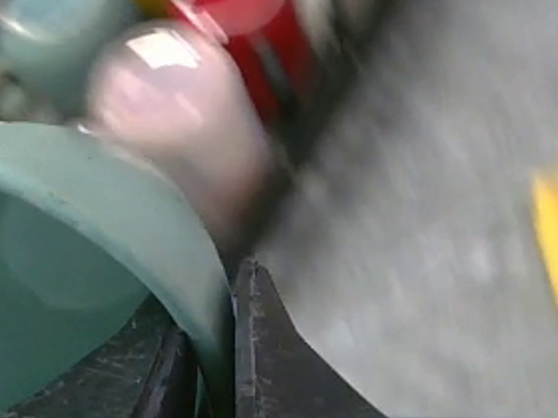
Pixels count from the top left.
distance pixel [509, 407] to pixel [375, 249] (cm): 13.0
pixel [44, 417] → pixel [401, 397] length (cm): 41.5
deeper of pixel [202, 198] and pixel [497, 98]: pixel [497, 98]
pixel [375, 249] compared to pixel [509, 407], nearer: pixel [509, 407]
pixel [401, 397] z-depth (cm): 47.1
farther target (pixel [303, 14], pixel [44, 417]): pixel [303, 14]
